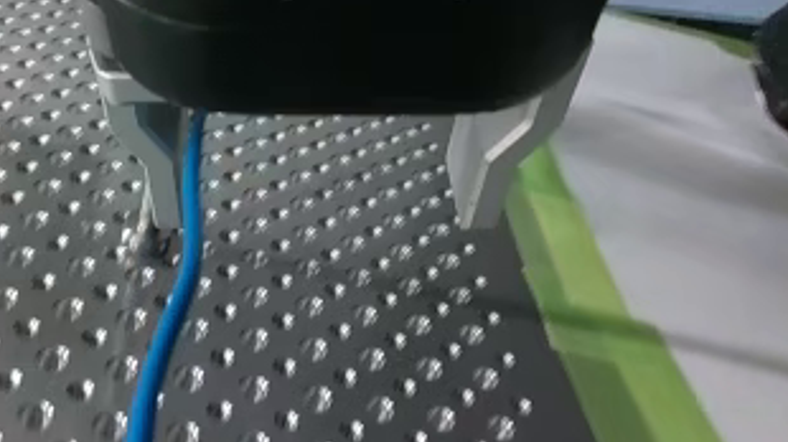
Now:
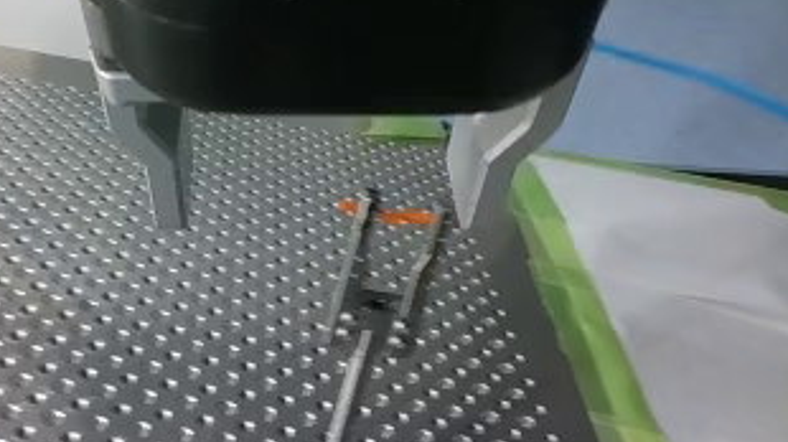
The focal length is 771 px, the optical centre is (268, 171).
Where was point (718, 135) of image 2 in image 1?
out of view
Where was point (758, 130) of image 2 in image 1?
out of view
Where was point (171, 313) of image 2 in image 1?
[25, 51]
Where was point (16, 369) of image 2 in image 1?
out of view
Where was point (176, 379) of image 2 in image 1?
[16, 104]
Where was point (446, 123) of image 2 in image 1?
out of view
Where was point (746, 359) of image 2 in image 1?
[679, 161]
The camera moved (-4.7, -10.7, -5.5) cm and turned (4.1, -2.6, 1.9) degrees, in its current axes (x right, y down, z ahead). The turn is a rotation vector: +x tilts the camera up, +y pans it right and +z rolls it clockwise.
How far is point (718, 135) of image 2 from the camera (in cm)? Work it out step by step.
In image 1: out of view, so can't triangulate
Estimated depth ≈ 80.2 cm
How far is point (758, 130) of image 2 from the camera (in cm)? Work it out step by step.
In image 1: out of view, so can't triangulate
Estimated depth ≈ 81.1 cm
